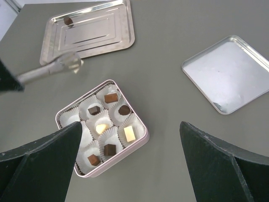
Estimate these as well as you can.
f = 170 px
- camera-to-box at x=130, y=124 distance: 41.4 centimeters
